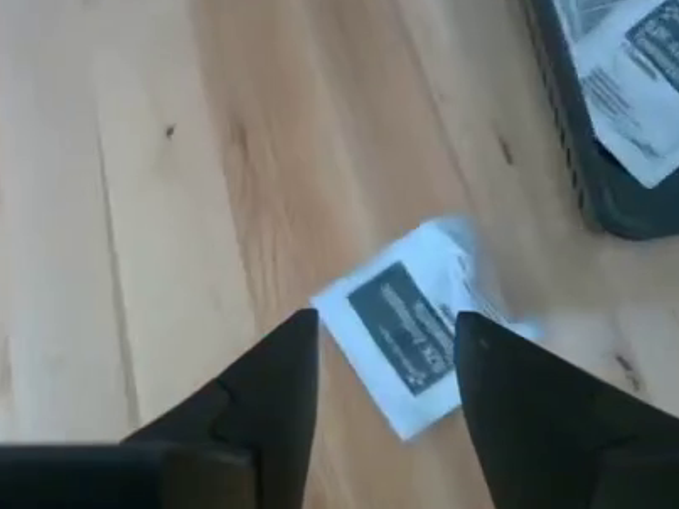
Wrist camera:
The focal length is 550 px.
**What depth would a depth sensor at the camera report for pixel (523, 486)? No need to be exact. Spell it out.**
Eight centimetres

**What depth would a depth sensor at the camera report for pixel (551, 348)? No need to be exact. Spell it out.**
Sixteen centimetres

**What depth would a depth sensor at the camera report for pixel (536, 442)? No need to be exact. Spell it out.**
Seven centimetres

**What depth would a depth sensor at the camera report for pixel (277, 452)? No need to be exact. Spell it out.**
Seven centimetres

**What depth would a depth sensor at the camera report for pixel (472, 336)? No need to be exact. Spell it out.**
Nine centimetres

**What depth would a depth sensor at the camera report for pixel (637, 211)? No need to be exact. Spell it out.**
Sixteen centimetres

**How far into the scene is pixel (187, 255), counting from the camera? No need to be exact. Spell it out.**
Eighteen centimetres

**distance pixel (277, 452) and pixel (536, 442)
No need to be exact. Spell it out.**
Three centimetres

